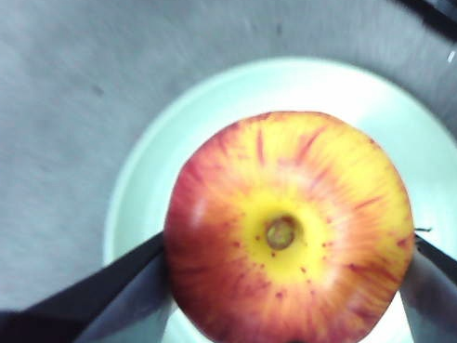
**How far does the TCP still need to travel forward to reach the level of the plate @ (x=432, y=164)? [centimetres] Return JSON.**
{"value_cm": 9.8}

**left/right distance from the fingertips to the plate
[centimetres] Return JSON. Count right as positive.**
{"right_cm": 7.9}

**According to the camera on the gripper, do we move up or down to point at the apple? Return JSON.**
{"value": "up"}

